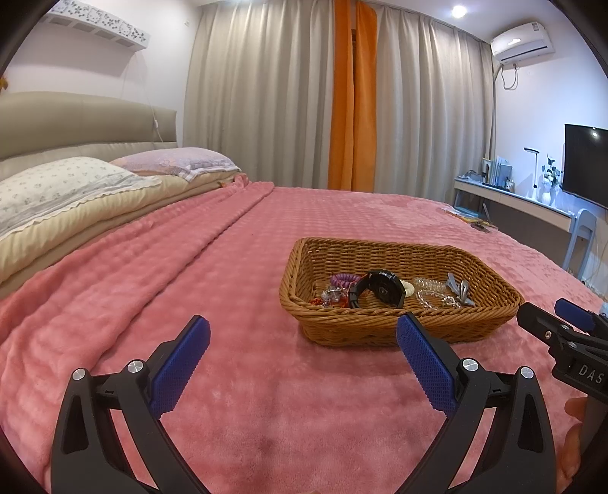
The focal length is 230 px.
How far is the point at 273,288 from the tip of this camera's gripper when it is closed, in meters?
0.198

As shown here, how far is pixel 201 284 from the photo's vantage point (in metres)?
0.318

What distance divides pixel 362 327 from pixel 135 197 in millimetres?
584

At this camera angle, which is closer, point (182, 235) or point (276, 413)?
point (276, 413)

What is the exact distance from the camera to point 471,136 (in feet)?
5.588

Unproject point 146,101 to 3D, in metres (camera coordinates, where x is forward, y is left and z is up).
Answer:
(1.166, 1.165, 1.110)

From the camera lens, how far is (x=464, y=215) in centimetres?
99.5

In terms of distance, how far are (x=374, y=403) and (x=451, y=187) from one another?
2.370 meters

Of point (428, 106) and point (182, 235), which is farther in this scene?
point (428, 106)

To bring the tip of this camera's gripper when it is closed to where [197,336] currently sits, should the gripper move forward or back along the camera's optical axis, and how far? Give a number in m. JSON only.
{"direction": "back", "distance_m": 0.037}

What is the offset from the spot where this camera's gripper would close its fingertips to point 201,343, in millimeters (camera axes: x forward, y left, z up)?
(-34, 48, -8)

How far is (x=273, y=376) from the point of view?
0.603 ft

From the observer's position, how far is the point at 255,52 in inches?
59.33

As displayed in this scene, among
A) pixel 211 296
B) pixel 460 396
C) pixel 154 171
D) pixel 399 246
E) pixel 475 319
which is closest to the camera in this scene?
pixel 460 396

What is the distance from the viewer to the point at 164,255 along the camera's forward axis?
365mm

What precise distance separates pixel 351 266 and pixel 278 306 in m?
0.129

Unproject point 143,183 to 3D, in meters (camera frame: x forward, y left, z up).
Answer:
(0.519, 0.444, 0.188)

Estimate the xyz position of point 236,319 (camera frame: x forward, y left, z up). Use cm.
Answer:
(25.5, 7.8, -7.9)

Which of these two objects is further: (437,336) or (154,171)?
(154,171)

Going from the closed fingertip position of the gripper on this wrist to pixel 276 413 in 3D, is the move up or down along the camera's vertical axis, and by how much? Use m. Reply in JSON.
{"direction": "down", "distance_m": 0.090}

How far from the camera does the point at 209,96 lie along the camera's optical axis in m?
1.703

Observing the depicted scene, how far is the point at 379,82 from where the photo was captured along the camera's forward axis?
5.460ft

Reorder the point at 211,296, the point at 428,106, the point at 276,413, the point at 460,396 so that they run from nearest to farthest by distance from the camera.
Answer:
the point at 460,396, the point at 276,413, the point at 211,296, the point at 428,106

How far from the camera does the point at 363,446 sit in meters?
0.119

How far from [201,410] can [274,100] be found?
2.116m

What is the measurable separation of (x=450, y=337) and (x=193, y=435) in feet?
0.847

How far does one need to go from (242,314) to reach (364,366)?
15.0 centimetres
